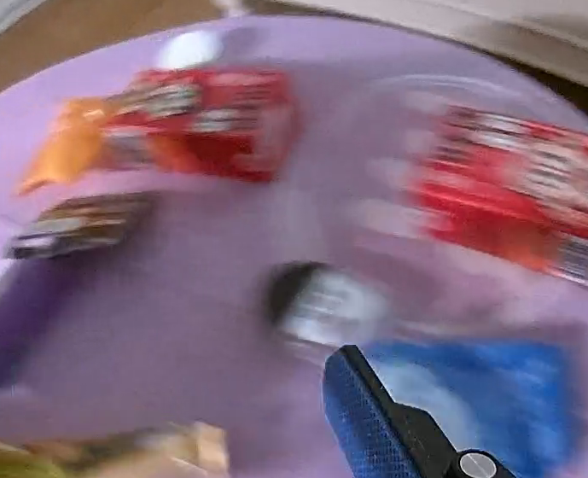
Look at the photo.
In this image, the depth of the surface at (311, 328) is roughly 19.2 centimetres.
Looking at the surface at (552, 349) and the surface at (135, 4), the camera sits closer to the surface at (552, 349).
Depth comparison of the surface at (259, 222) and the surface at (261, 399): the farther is the surface at (259, 222).
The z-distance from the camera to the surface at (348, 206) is 24.2 centimetres.
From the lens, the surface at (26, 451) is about 17.9 centimetres away.
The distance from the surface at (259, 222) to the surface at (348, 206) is 4.2 centimetres.
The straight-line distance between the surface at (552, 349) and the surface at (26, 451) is 20.2 centimetres.
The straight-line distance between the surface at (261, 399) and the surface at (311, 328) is 3.3 centimetres.
